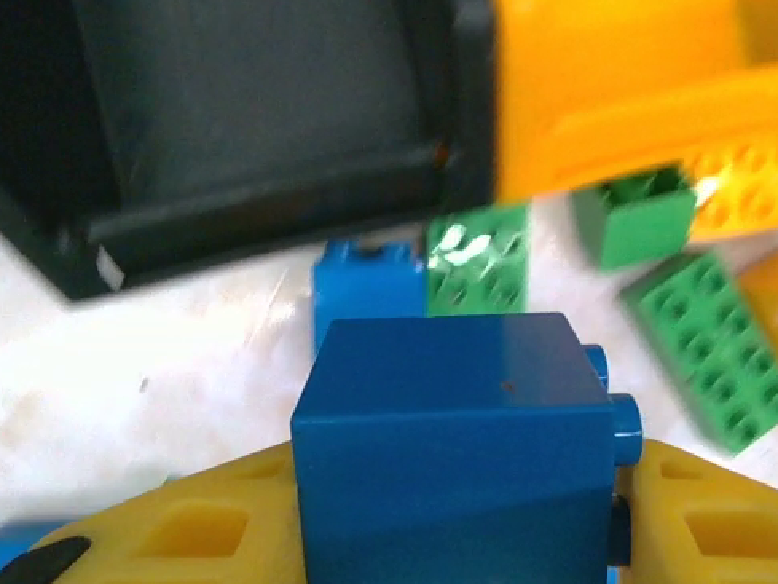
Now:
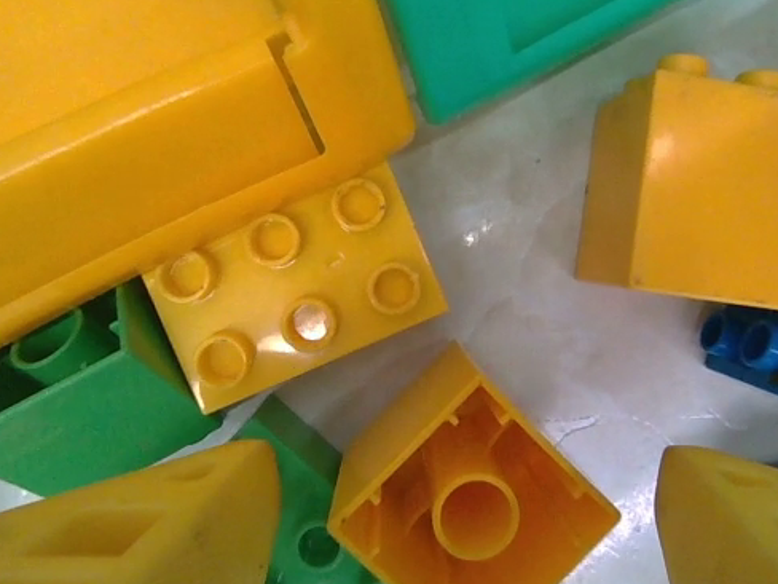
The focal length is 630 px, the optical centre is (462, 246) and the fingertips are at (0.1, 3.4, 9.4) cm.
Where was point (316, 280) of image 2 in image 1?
[763, 185]
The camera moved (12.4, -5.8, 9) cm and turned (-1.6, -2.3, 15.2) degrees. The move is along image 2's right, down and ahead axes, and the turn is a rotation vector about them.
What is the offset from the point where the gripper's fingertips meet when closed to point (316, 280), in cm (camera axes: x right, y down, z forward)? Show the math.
Match in image 1: (763, 185)
Lens distortion: small
Without the rotation = (763, 185) rotated by (1.6, 2.3, -15.2) degrees = (766, 84)
Shift in x = 766 - 316 = 450 px
Pixels from centre = 766 - 462 = 304 px
Depth = (focal length * move right - pixels from centre * move ahead) / shift = (630 * 12.4 - 304 * 9) / 450 = (7812 - 2736) / 450 = 5076 / 450 = 11.3 cm
Right of the camera = (x - centre x) * depth / focal length = (316 - 462) * 11.3 / 630 = -2.6 cm
Down from the camera = (y - centre y) * depth / focal length = (280 - 246) * 11.3 / 630 = 0.6 cm
Offset = (right, down, depth) - fingertips = (-2.6, 0.6, 11.3) - (0.1, 3.4, 9.4) = (-2.7, -2.8, 1.9) cm
Between the fingers? no
